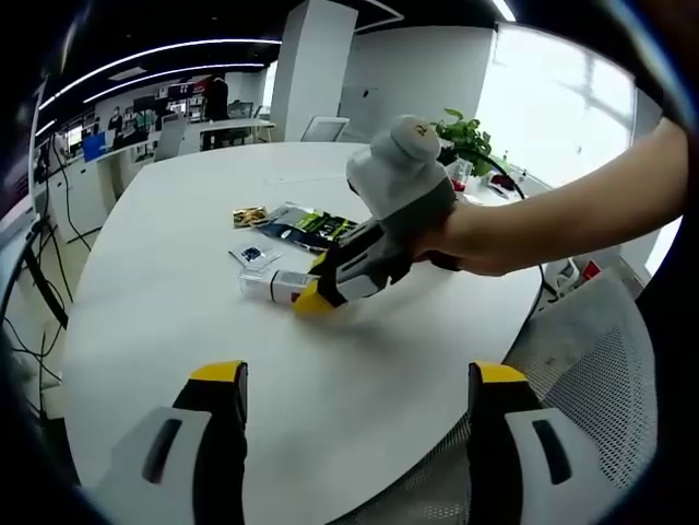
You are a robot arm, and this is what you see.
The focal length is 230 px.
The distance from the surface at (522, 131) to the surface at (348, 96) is 2706mm.
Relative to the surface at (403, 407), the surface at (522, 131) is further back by 1464mm.
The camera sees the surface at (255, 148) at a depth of 858mm.
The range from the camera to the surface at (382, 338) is 237mm.
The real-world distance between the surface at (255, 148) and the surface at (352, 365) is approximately 987mm.
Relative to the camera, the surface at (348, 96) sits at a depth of 3090mm.
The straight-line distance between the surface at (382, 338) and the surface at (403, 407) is 80mm.
